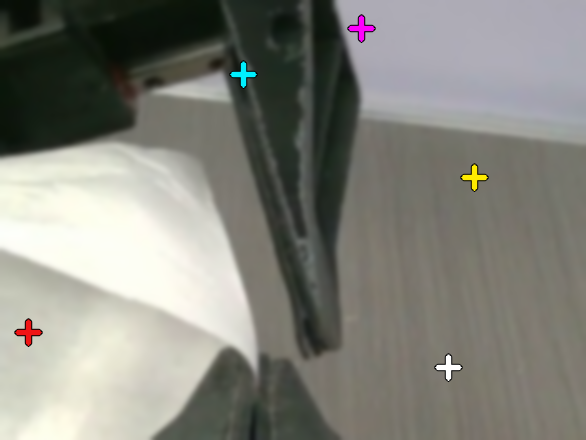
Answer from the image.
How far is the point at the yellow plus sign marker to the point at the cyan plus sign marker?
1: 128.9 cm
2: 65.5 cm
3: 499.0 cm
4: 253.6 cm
2
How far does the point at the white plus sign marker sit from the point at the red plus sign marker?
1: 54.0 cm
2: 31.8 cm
1
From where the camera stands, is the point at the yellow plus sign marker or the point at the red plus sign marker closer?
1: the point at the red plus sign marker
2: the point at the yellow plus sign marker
1
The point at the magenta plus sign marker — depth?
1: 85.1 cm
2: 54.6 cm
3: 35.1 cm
1
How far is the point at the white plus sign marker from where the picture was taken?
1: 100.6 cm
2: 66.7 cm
2
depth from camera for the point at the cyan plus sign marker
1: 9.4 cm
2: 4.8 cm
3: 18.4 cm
3
